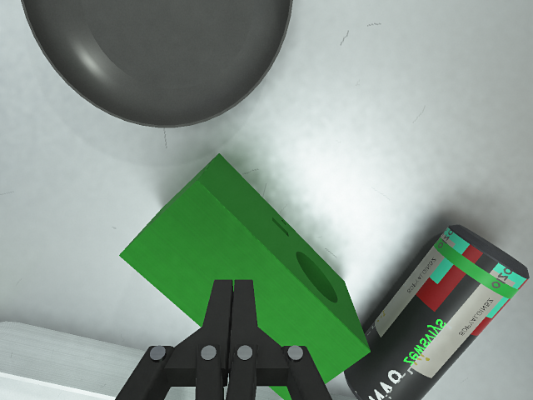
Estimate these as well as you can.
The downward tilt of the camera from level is 73 deg.
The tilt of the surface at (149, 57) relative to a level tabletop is 0 deg.
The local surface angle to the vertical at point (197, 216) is 90 deg.
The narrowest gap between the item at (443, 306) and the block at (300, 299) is 2.7 cm.
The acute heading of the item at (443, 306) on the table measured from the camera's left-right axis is 60 deg.
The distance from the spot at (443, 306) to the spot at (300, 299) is 9.6 cm.
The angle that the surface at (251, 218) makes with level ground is 90 deg.
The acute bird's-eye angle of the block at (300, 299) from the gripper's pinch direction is 46 deg.
